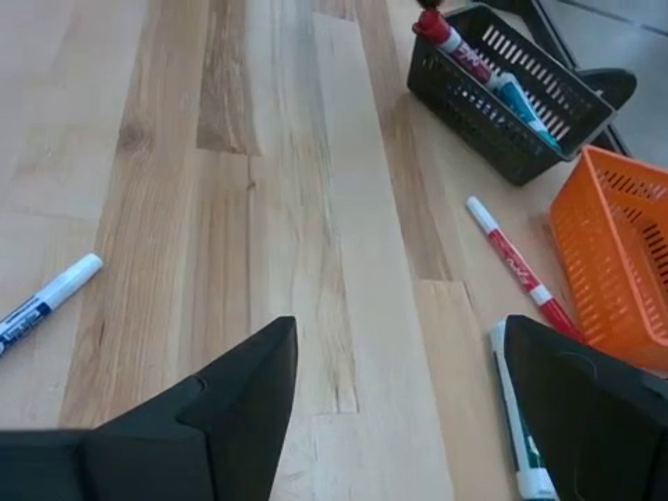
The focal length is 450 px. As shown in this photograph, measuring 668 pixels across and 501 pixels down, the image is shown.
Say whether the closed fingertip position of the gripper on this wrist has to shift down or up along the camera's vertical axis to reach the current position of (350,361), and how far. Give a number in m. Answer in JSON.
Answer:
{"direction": "down", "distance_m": 0.039}

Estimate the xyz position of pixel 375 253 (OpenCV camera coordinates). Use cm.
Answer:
(2.6, 0.2, 28.1)

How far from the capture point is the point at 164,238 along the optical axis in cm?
24.6

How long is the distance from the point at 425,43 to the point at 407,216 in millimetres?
141

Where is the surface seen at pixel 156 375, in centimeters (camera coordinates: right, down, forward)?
(-8.0, 5.7, 20.9)

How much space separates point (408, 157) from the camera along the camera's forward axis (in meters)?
0.338

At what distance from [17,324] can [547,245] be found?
0.325 meters

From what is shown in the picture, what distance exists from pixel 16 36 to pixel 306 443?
30.1cm

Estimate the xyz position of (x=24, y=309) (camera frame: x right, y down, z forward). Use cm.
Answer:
(-13.2, 2.5, 19.9)

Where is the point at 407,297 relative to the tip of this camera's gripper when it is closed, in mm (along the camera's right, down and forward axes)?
(28, 9, 162)

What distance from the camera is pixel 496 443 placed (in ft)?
0.776

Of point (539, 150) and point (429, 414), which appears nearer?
point (429, 414)

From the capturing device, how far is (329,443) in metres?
0.213

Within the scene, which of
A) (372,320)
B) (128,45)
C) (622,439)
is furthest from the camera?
(128,45)

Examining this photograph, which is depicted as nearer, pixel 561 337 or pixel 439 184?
pixel 561 337

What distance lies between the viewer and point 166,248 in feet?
0.797

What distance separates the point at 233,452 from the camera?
68 millimetres

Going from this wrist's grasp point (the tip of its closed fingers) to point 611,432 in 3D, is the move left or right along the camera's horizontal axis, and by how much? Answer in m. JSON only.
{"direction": "right", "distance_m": 0.026}

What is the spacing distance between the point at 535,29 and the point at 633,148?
220.2 centimetres

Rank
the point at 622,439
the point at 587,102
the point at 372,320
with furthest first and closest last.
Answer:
the point at 587,102 > the point at 372,320 > the point at 622,439

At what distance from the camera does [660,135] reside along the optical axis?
237.4cm

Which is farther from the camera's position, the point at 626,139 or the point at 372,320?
the point at 626,139

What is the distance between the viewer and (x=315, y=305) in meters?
0.250

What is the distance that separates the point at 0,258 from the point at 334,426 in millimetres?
175

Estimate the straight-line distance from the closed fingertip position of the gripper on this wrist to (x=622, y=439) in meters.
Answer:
0.053

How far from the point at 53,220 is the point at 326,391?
16.2 cm

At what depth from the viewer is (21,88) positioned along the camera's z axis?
271mm
